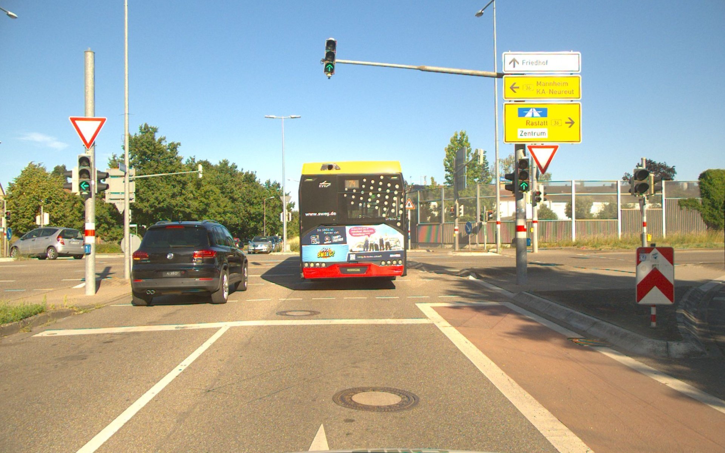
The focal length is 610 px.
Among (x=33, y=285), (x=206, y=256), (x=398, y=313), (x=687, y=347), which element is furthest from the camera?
(x=33, y=285)

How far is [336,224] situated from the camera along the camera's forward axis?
1404cm

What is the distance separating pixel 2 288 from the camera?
1715 cm

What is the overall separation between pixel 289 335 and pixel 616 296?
22.6 feet

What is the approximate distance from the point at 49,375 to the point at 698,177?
56.0 m

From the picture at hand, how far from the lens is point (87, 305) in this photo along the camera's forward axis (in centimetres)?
1259

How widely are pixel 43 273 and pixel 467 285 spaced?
15.2 metres

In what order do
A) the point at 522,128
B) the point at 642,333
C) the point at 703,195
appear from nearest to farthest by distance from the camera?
the point at 642,333 < the point at 522,128 < the point at 703,195

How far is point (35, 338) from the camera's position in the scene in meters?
9.04

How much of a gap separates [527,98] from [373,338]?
9.40m

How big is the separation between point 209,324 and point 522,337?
4.86 meters

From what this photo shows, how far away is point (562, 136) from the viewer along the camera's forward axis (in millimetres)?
15596

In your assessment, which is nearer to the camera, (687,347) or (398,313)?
(687,347)

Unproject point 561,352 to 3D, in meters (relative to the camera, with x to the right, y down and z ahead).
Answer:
(2.37, 1.52, 7.49)

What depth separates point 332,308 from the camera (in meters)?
11.5

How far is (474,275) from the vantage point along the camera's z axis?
59.1 feet

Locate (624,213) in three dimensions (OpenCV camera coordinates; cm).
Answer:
(2115, -74, 5036)

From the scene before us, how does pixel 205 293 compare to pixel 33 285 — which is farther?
pixel 33 285

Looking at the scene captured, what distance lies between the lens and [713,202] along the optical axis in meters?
50.9

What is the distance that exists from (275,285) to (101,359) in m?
9.03

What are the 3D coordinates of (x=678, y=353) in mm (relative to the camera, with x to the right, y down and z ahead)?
(3845, 1549, 7558)

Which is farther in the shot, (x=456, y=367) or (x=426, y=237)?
(x=426, y=237)

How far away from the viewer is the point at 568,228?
49.9 metres
